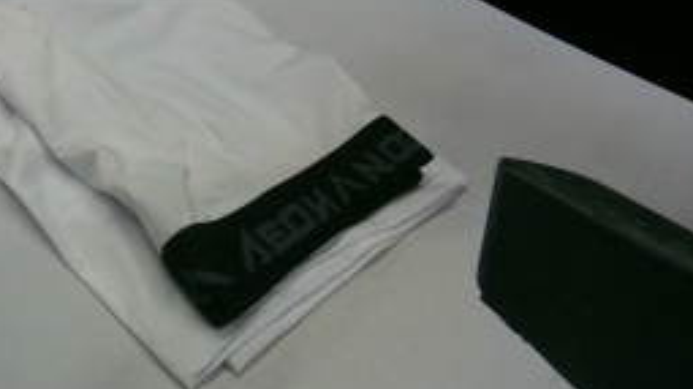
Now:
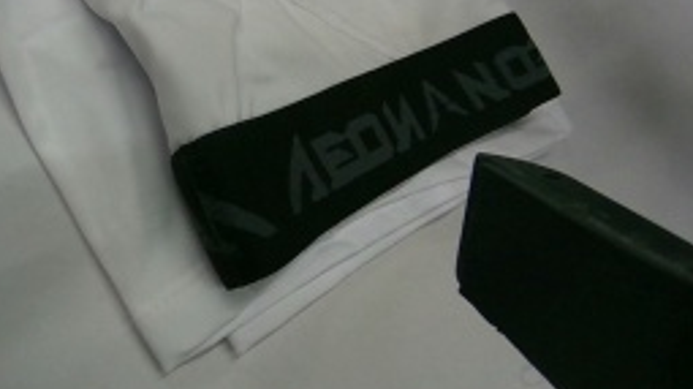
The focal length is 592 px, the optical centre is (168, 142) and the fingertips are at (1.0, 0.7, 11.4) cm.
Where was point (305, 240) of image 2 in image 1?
[264, 289]
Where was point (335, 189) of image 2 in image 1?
[278, 254]
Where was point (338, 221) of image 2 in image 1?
[286, 274]
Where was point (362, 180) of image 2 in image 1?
[297, 245]
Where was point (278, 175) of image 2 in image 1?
[232, 251]
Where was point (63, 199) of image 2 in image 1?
[101, 300]
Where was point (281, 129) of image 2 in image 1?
[230, 225]
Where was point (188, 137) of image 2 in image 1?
[165, 241]
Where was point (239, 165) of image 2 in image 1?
[201, 248]
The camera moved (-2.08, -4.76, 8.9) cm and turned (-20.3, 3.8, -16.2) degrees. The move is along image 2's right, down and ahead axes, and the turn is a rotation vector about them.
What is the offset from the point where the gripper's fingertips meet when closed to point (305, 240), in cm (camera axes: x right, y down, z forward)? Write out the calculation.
Same point in image 1: (264, 289)
Lens distortion: small
Without the rotation = (264, 289) rotated by (20.3, -3.8, 16.2) degrees = (208, 93)
Disparity in y = 93 - 240 = -147 px
Pixels from centre = 93 - 142 = -49 px
Depth = (focal length * move down - pixels from centre * move ahead) / disparity = (592 * (-4.76) - (-49) * 8.9) / (-147) = (-2817.92 - (-436.1)) / (-147) = -2381.82 / (-147) = 16.2 cm
Right of the camera = (x - centre x) * depth / focal length = (305 - 168) * 16.2 / 592 = 3.7 cm
Down from the camera = (y - centre y) * depth / focal length = (240 - 142) * 16.2 / 592 = 2.7 cm
Offset = (right, down, depth) - fingertips = (3.7, 2.7, 16.2) - (1.0, 0.7, 11.4) = (2.7, 2.0, 4.8) cm
Between the fingers? no
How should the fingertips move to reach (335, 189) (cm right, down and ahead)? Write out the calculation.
Same point in image 1: (278, 254)
Lens distortion: small
Without the rotation = (278, 254) rotated by (20.3, -3.8, 16.2) degrees = (232, 65)
Disparity in y = 65 - 189 = -124 px
Pixels from centre = 65 - 142 = -77 px
Depth = (focal length * move down - pixels from centre * move ahead) / disparity = (592 * (-4.76) - (-77) * 8.9) / (-124) = (-2817.92 - (-685.3)) / (-124) = -2132.62 / (-124) = 17.2 cm
Right of the camera = (x - centre x) * depth / focal length = (335 - 168) * 17.2 / 592 = 4.9 cm
Down from the camera = (y - centre y) * depth / focal length = (189 - 142) * 17.2 / 592 = 1.4 cm
Offset = (right, down, depth) - fingertips = (4.9, 1.4, 17.2) - (1.0, 0.7, 11.4) = (3.9, 0.7, 5.8) cm
Between the fingers? no
